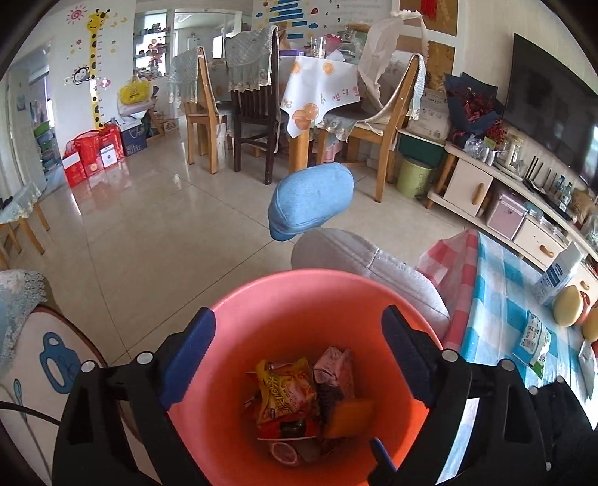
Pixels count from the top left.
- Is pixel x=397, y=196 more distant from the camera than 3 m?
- Nope.
